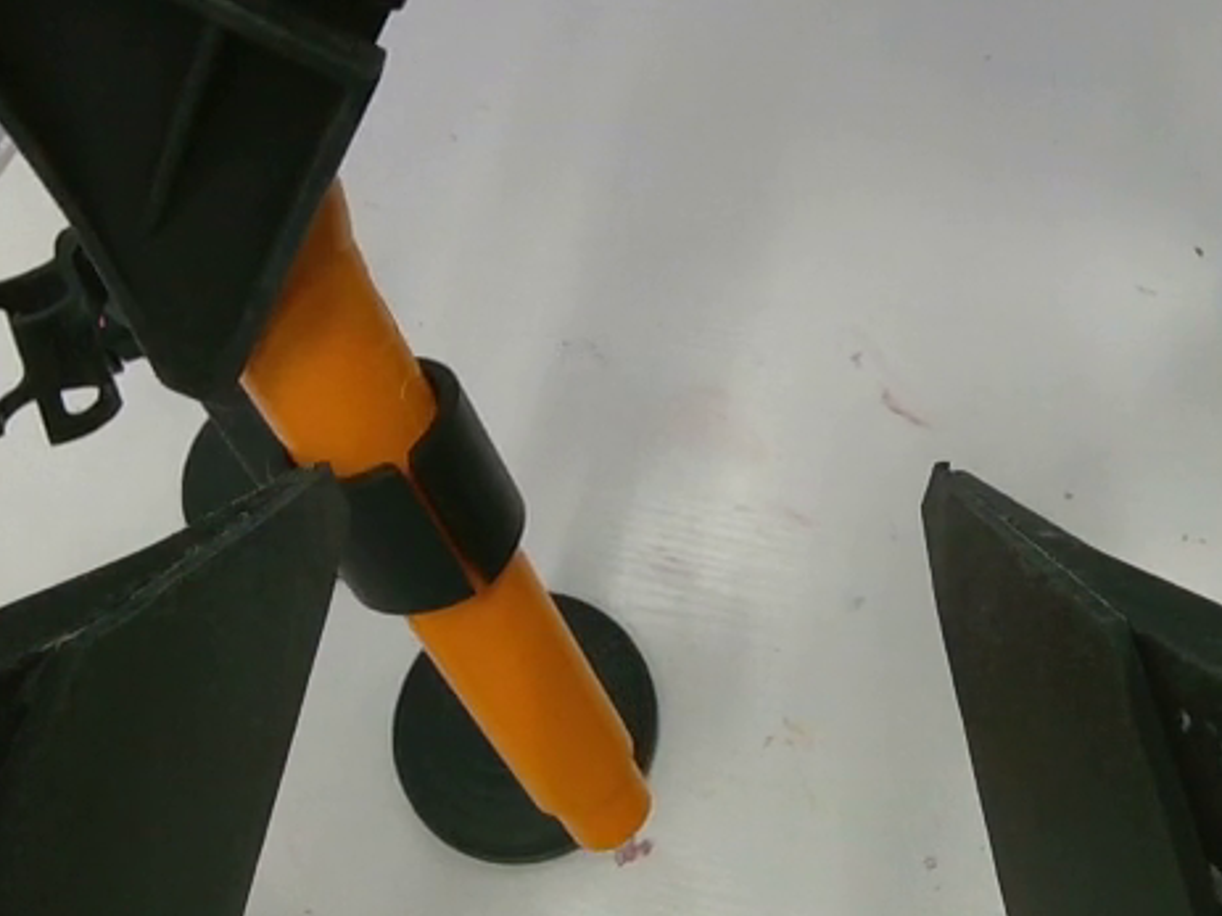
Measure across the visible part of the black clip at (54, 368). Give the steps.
Actual span ≈ 5.4 cm
Edges: (6, 282), (90, 431)
Span in pixels = √((90 - 6)² + (431 - 282)²) = 171 px
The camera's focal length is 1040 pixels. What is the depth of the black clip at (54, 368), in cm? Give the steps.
Distance = focal length · actual span / span in pixels = 1040 · 5.4 / 171 = 32.8 cm
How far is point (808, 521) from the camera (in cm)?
47.7
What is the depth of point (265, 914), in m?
0.408
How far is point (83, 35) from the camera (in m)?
0.158
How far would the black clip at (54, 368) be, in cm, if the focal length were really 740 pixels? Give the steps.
Distance = focal length · actual span / span in pixels = 740 · 5.4 / 171 = 23.4 cm
